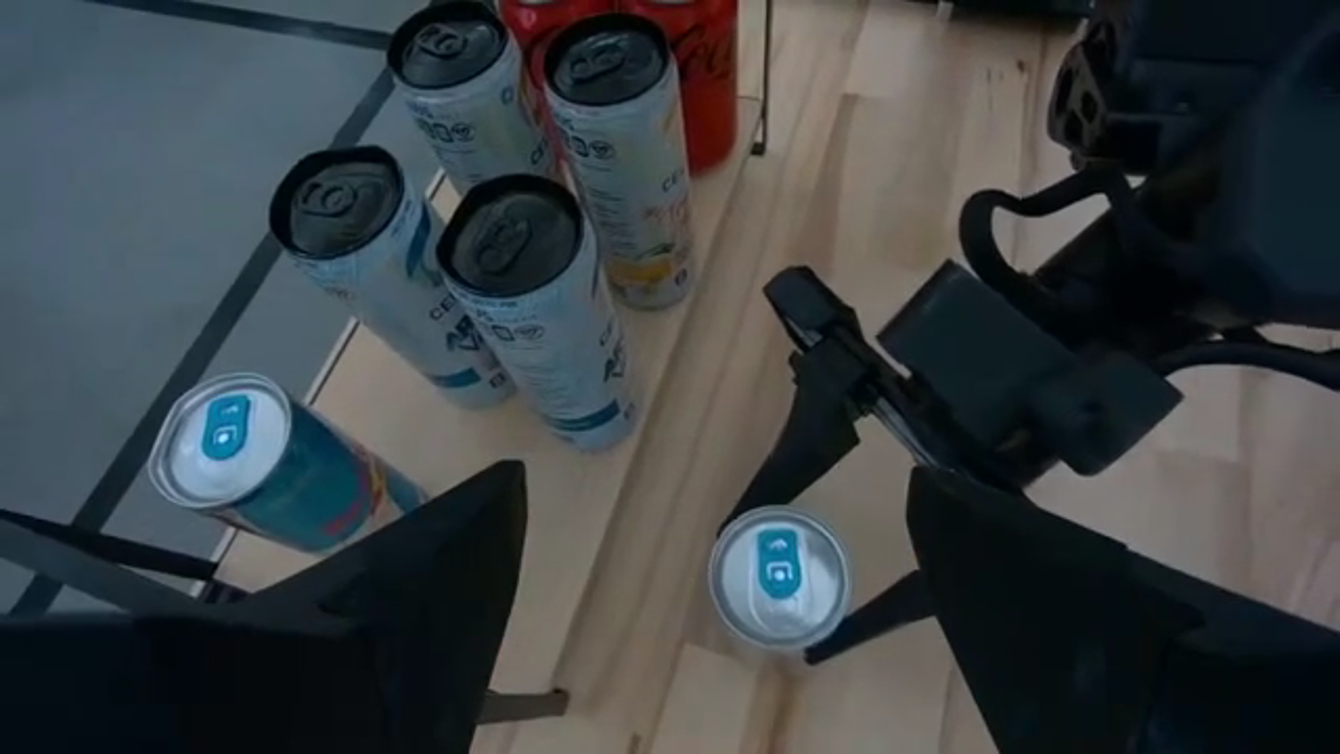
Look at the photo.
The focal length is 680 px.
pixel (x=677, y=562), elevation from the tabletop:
0.0 cm
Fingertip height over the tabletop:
28.0 cm
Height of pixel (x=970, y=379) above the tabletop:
21.7 cm
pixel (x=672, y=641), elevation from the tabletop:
0.0 cm
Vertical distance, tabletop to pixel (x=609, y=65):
19.8 cm
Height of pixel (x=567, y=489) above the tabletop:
4.6 cm
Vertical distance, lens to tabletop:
38.7 cm
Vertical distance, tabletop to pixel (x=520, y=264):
19.7 cm
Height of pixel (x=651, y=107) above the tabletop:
18.9 cm
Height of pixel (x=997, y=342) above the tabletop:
22.3 cm
